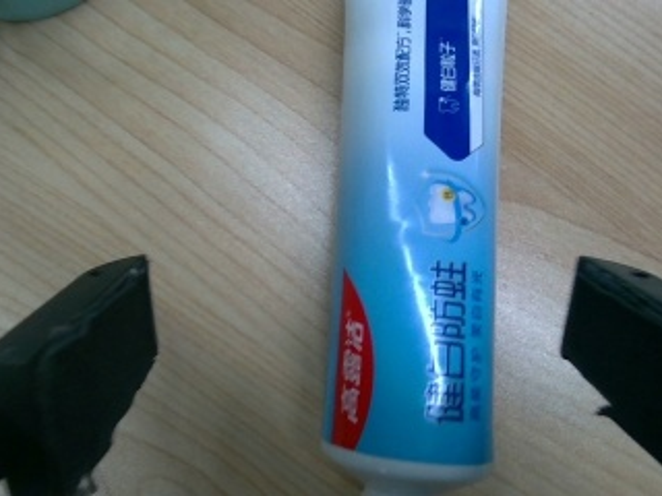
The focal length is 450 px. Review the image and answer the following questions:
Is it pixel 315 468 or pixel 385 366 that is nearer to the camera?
pixel 385 366

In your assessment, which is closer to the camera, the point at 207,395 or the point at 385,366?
the point at 385,366

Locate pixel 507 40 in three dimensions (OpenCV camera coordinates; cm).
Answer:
(5.6, -6.6, 14.3)

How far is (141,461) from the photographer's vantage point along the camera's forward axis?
11.9 cm

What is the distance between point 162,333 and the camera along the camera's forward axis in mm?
124

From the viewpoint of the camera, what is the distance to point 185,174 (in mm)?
132

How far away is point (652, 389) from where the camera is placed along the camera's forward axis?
0.070 metres

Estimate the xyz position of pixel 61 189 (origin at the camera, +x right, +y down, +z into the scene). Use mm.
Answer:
(-80, -17, 130)

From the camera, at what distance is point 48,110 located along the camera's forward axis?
0.440 feet

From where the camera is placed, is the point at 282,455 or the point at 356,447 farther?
the point at 282,455

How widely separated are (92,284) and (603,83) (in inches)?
6.03

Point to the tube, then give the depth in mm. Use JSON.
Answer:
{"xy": [418, 257], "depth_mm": 97}

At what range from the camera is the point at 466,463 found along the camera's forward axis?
3.47 inches

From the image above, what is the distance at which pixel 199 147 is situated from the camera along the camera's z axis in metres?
0.133

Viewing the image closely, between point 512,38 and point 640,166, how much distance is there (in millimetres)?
56

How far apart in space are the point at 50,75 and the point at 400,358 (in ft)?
0.441

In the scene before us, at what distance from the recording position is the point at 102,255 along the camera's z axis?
12.7 cm

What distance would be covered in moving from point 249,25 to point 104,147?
0.194ft
